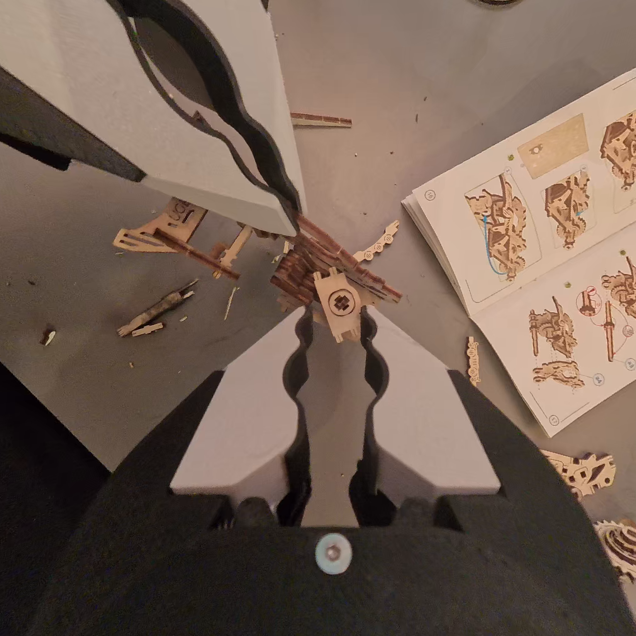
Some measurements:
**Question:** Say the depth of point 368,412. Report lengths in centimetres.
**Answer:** About 7.8 centimetres

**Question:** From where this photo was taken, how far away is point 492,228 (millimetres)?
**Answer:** About 189 millimetres

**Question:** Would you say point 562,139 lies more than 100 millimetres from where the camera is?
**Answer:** Yes

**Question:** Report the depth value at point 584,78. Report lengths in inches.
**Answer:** About 8.5 inches

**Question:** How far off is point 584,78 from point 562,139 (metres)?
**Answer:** About 0.072 metres

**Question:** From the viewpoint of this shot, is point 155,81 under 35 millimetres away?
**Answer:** No

